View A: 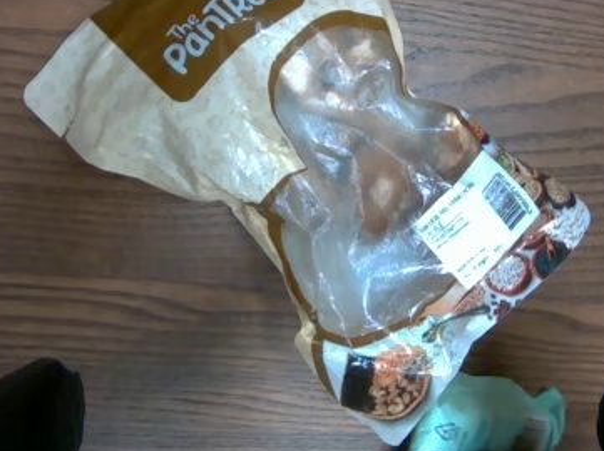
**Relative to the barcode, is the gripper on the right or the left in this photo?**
left

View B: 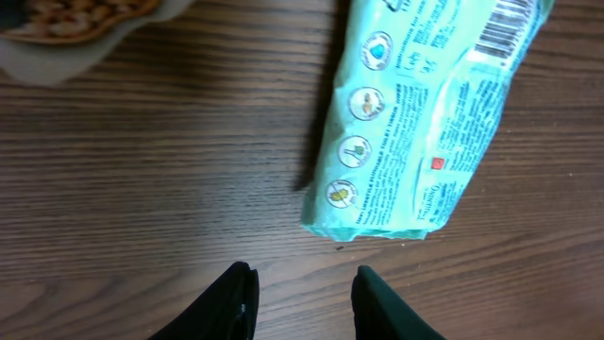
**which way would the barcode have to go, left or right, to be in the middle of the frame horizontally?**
left

